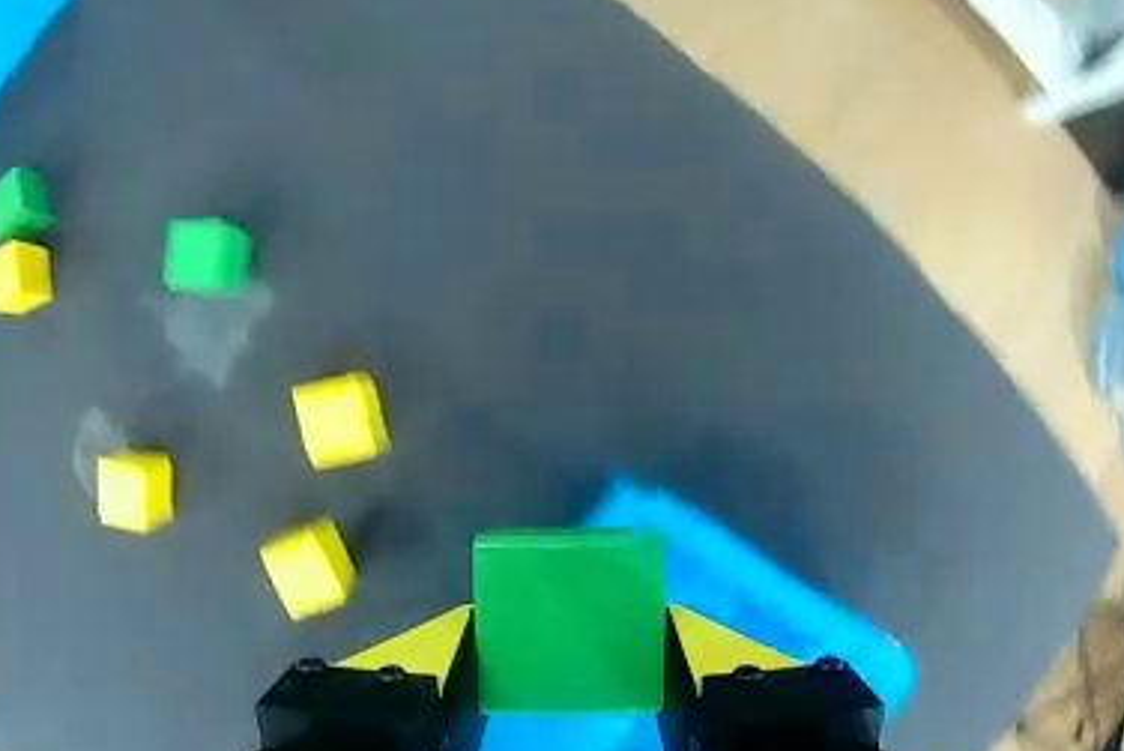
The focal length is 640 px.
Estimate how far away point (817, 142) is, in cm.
103.1
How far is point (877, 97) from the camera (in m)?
1.041
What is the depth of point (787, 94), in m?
1.020
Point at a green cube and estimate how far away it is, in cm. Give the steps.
Location: (569, 620)
Endpoints: (473, 622), (665, 622)
Span in the image = 665 − 473 = 192 px
True span ≈ 3.3 cm
Depth = focal length × true span ÷ span in the image = 640 × 3.3 ÷ 192 = 11.0 cm
